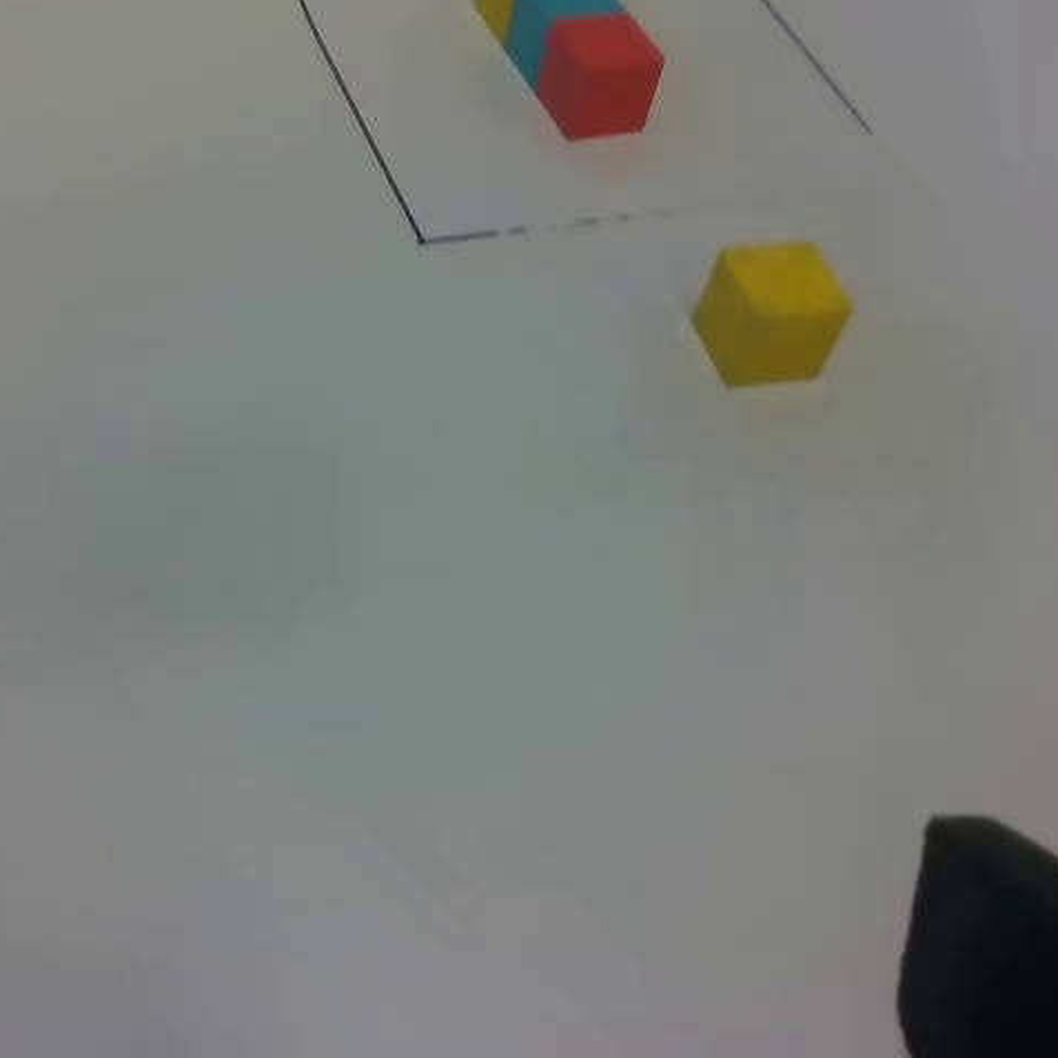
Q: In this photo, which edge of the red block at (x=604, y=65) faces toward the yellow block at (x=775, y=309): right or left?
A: Right
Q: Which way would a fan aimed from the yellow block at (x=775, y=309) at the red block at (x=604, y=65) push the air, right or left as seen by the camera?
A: Left
